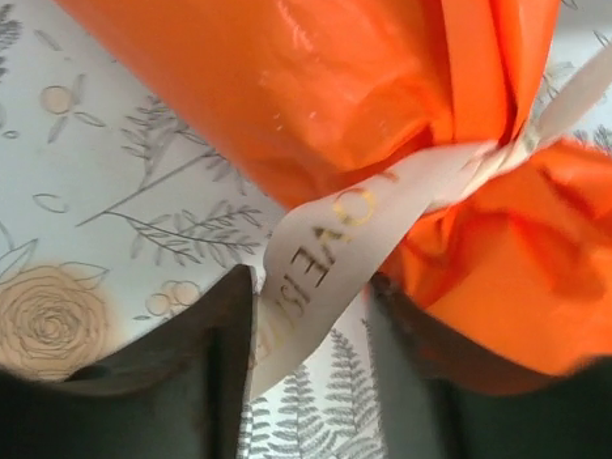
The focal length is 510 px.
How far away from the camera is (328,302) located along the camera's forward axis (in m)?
0.13

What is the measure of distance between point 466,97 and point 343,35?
35 millimetres

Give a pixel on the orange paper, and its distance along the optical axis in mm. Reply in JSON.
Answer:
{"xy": [285, 30], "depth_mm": 119}

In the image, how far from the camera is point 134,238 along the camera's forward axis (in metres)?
0.18

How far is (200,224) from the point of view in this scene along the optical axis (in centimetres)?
17.9

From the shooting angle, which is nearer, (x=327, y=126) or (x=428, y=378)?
(x=428, y=378)

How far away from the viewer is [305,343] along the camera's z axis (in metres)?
0.14

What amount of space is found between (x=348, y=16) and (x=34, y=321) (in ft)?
0.47

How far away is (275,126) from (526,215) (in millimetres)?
71

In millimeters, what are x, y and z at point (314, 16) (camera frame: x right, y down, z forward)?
(2, -50, 118)

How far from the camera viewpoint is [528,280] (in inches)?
5.30

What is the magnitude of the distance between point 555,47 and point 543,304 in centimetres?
10.9

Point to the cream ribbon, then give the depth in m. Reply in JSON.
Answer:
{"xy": [323, 233], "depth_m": 0.125}

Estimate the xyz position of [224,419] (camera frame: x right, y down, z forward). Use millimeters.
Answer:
(-17, 39, 106)

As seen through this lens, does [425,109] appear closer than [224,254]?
Yes

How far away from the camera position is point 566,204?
0.14m

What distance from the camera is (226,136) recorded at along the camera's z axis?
0.14 m

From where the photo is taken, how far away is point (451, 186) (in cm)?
13.1

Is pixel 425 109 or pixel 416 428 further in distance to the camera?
pixel 425 109
